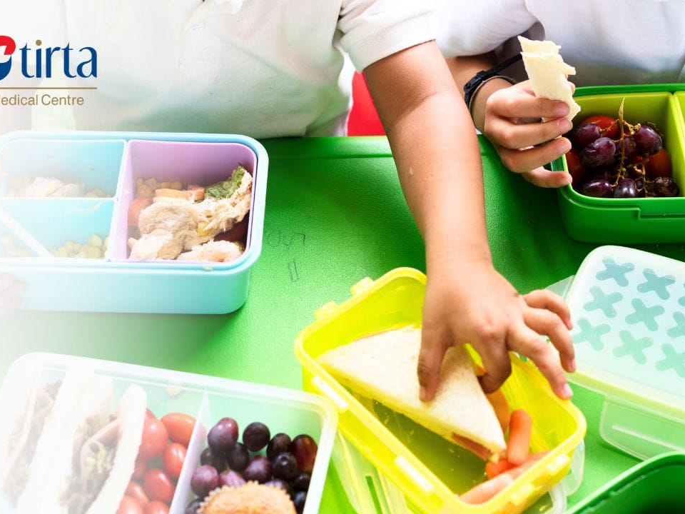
- In three-dimensional space, how far apart are the bunch of grapes at (618,159) and the black wristband at (487,78)? Measure in millimetres.
= 121
- Would a ruler show the bunch of grapes at (618,159) as wider than 170 mm?
= nope
- Between the cut sandwich at (402,387) and the bunch of grapes at (618,159), what's closest to the camera?
= cut sandwich
